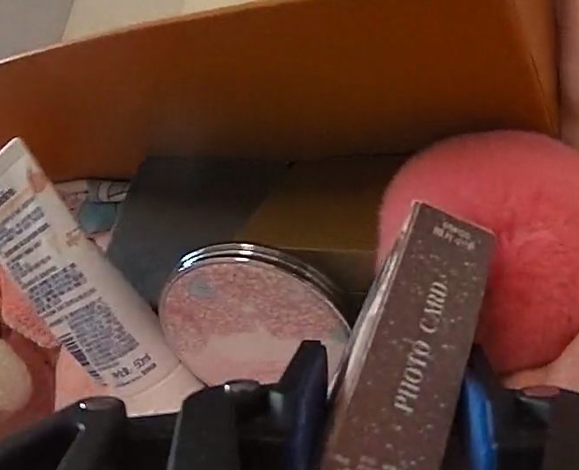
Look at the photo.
### Estimate the distance from the camera to the spot at pixel (324, 217).
A) 11.2cm
B) 22.4cm
B

### Estimate the distance from the camera to the spot at pixel (149, 131).
A) 9.4cm
B) 15.5cm
C) 25.6cm
C

### Estimate the distance from the camera to the spot at pixel (146, 279).
A) 37.7cm
B) 25.8cm
B

### Estimate the distance from the camera to the spot at pixel (332, 190).
A) 11.5cm
B) 23.4cm
C) 47.7cm
B

### Estimate the distance from the camera to the spot at pixel (525, 465).
A) 2.6cm
B) 4.8cm
C) 9.1cm
C

### Estimate the distance from the camera to the spot at pixel (475, 282).
A) 9.7cm
B) 19.3cm
C) 13.7cm
D) 27.2cm
C

### the depth at the spot at pixel (360, 234)?
A) 20.9cm
B) 38.7cm
C) 71.8cm
A

### I'd like to know the distance between the spot at pixel (146, 279) and the spot at pixel (360, 234).
A) 9.5cm
B) 18.4cm
A

